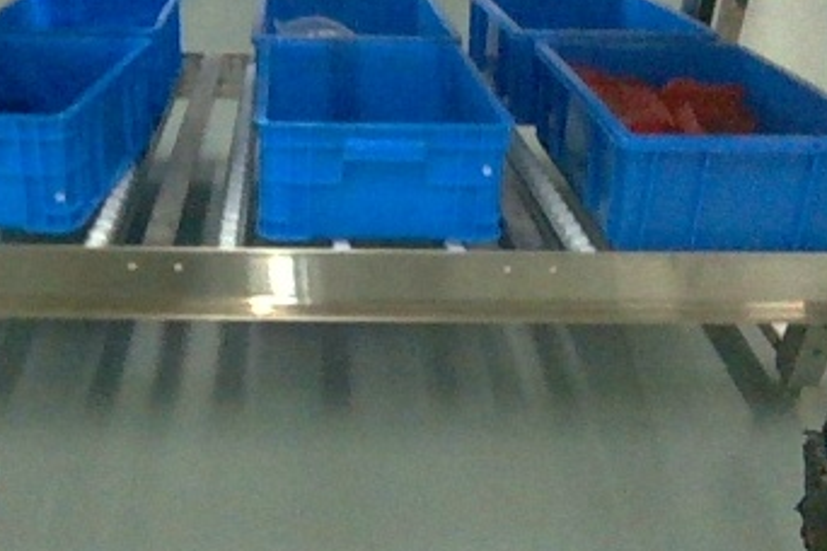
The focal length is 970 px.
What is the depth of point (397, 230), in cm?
125.2
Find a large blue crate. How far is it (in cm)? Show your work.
Pixel: (414, 172)
Edges: (259, 140), (509, 140)
Size in the image = 509 - 259 = 250 px
Real size ~ 31.6 cm
Distance from the camera = focal length * real size / size in the image = 970 * 31.6 / 250 = 122.6 cm
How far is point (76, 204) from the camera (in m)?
1.211
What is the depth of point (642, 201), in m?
1.152
